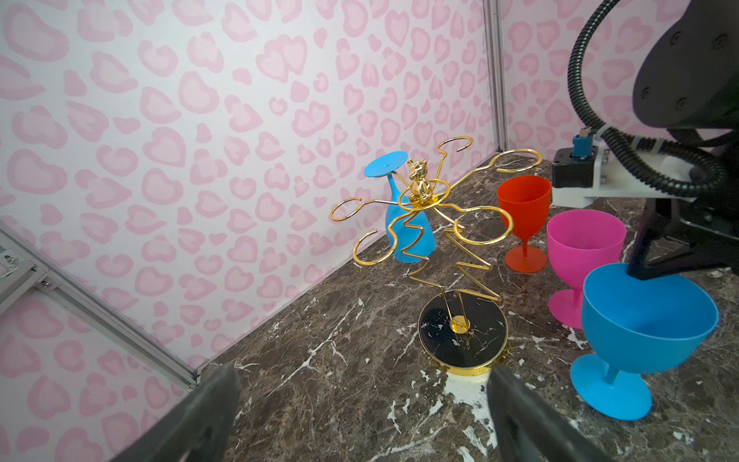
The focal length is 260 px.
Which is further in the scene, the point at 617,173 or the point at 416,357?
the point at 416,357

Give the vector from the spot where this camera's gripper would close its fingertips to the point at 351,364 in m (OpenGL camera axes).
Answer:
(-0.017, -0.202, -0.430)

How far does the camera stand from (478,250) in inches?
24.36

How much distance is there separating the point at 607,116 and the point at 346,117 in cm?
67.3

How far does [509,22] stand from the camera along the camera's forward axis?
0.734 m

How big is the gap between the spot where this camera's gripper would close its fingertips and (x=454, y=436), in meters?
0.392

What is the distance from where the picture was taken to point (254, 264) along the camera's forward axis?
2.260 ft

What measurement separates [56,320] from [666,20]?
129.8 cm

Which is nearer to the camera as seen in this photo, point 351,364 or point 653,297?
point 653,297

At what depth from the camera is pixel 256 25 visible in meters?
0.536

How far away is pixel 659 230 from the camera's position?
0.212 metres

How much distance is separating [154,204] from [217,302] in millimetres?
270

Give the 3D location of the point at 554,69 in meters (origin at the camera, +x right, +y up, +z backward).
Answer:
(0.533, 0.412, -0.708)

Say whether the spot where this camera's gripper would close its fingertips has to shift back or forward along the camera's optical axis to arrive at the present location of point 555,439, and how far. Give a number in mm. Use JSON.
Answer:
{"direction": "back", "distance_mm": 32}

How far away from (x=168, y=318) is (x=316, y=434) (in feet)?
1.495

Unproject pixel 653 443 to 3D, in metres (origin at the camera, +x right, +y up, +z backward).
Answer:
(0.346, -0.234, -0.304)

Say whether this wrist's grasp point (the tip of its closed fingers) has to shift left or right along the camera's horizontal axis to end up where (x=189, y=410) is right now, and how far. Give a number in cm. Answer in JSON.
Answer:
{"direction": "left", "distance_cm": 4.6}

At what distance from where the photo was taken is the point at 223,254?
2.120 feet

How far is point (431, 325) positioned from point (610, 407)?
9.90 inches

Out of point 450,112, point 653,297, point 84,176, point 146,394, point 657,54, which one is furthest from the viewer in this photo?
point 450,112

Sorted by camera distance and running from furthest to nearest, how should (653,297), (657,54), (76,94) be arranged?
1. (76,94)
2. (653,297)
3. (657,54)

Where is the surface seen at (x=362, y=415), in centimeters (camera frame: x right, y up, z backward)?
(0.5, -29.8, -44.7)

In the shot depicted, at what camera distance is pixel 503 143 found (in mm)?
928

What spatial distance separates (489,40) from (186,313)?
1108mm

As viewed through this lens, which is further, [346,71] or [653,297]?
[346,71]

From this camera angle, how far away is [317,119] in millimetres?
647

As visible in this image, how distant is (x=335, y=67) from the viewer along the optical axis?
62.8 centimetres
